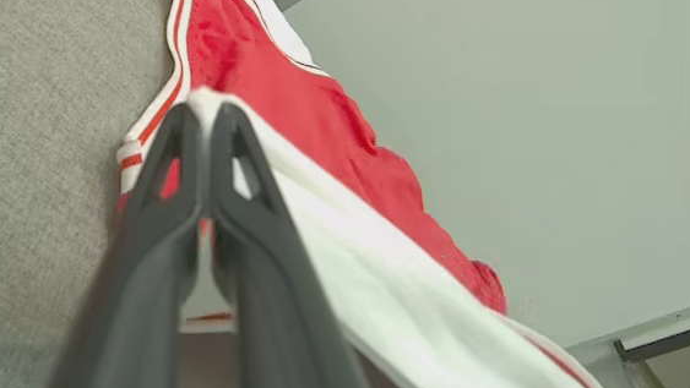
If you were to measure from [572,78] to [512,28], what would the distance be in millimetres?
128

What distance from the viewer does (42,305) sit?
172mm

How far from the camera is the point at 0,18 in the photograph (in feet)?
0.625

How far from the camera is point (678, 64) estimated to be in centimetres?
91.9

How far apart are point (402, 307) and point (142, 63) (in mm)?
179

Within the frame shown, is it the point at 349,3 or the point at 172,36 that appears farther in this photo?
the point at 349,3

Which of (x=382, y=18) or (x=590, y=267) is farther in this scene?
(x=590, y=267)

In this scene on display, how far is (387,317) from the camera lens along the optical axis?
14.0 cm

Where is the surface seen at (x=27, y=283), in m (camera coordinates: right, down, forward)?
(-0.093, 0.029, 0.169)

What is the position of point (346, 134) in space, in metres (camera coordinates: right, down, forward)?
(0.001, -0.045, 0.457)

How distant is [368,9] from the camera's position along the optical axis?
0.802 meters

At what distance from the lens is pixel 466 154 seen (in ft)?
3.278

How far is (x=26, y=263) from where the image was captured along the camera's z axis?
0.171 meters

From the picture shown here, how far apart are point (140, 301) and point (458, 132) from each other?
3.045ft

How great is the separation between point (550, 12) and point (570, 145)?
0.240 metres

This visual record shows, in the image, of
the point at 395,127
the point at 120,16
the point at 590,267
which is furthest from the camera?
the point at 590,267

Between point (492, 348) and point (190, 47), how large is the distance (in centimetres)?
20.6

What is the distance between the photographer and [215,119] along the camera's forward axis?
96mm

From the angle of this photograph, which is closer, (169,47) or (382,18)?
(169,47)

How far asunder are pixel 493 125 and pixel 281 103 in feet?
2.156

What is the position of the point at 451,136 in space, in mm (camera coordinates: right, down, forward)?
(157, -91, 971)

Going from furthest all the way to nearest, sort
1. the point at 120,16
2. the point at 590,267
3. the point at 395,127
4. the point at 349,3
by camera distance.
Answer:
the point at 590,267
the point at 395,127
the point at 349,3
the point at 120,16

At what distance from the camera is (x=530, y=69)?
89.7 cm
